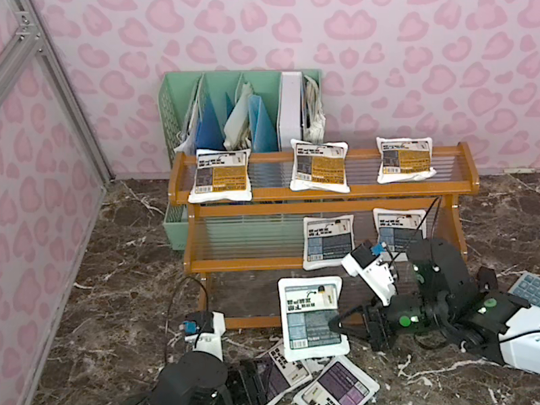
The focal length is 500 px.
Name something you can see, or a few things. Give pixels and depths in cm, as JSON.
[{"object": "green desktop file organizer", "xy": [257, 111], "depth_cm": 99.1}]
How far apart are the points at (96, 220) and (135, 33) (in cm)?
43.6
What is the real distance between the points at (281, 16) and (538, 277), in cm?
73.4
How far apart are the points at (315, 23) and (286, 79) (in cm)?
12.4
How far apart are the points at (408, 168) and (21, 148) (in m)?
0.73
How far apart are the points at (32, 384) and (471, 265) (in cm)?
89.7
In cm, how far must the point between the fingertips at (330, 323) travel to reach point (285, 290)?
8.5
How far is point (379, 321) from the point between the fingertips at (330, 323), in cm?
10.6
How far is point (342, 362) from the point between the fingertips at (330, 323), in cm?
18.4
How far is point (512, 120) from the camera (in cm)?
116.7
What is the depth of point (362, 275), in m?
0.72
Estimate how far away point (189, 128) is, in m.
0.96
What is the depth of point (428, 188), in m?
0.80
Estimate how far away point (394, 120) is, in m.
1.16
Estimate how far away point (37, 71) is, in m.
1.00
